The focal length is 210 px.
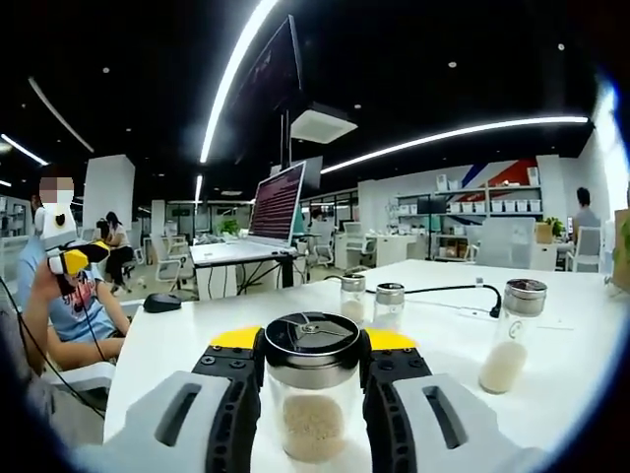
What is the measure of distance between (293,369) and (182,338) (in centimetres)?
30.2

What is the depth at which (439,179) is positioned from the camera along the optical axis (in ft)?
14.31

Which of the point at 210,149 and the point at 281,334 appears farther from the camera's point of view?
the point at 210,149

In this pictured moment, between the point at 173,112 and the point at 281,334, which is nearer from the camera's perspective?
the point at 281,334

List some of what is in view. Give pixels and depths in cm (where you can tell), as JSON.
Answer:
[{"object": "taller shaker", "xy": [512, 335]}, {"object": "seasoning bottle", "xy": [312, 394], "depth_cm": 8.1}, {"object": "laptop", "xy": [276, 204], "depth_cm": 64.5}, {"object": "white table", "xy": [177, 339], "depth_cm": 25.9}]

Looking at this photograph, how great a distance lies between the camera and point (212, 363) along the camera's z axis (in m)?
0.06

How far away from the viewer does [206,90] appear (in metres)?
2.01

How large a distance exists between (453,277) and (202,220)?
16.336 feet

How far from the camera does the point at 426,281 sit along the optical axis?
61.3cm

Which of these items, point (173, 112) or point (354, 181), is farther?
point (354, 181)

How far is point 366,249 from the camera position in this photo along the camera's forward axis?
3555mm

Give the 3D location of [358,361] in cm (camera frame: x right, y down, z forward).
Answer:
(2.3, 6.3, 8.9)

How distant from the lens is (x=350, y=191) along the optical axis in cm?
534.6

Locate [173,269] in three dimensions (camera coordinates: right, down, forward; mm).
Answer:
(-1665, 407, 2055)

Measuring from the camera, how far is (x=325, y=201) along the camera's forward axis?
5450 mm

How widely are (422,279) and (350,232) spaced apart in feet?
11.32

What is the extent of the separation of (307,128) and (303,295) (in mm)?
3123

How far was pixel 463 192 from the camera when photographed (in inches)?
156.14
